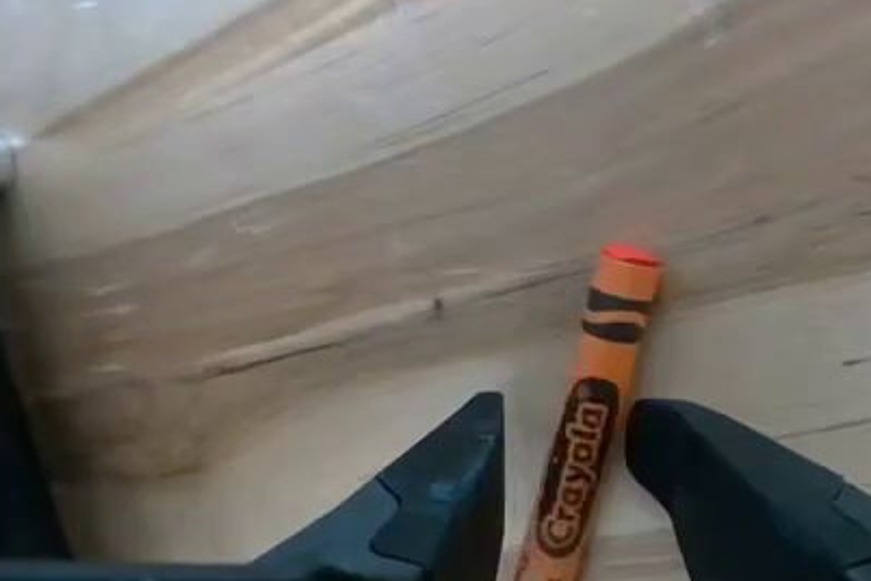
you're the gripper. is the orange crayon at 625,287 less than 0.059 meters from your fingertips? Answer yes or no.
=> Yes.
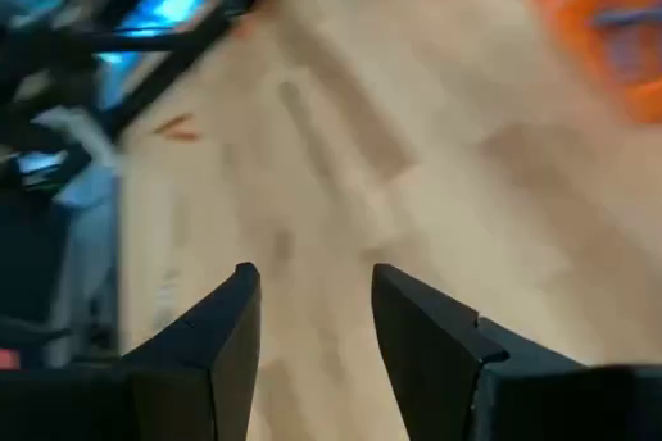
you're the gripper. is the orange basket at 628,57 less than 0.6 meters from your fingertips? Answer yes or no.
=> Yes.
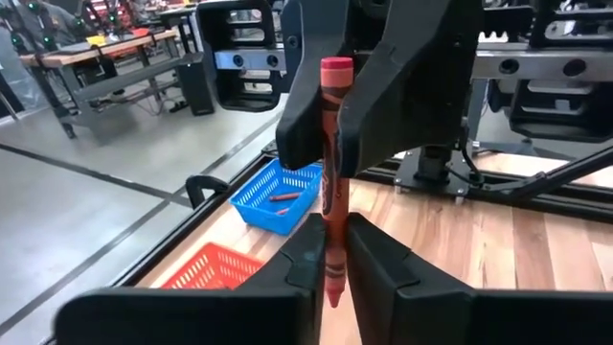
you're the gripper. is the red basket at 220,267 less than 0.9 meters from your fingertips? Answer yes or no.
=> Yes.
